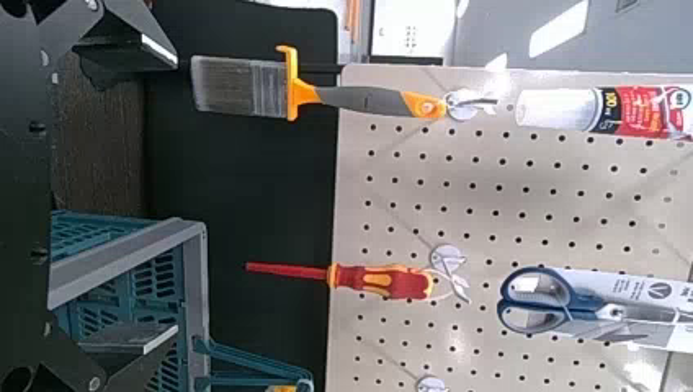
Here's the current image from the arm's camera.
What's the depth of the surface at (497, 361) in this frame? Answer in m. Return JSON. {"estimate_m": 0.430}
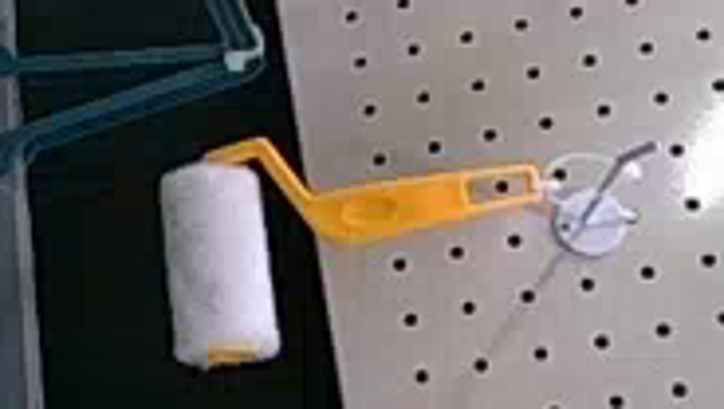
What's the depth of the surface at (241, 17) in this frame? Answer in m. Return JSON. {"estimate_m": 0.327}
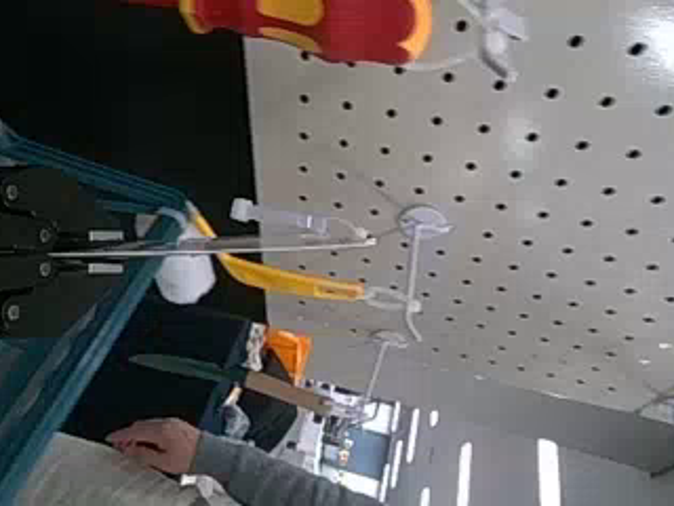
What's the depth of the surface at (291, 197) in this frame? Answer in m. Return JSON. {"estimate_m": 0.367}
